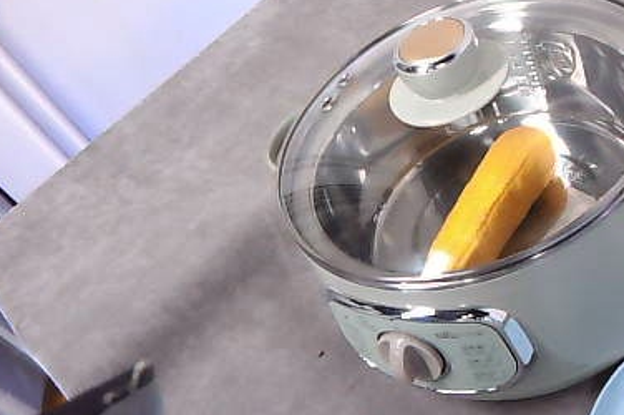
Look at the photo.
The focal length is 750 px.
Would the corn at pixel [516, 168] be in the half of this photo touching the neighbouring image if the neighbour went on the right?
yes
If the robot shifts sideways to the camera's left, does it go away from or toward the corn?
away from
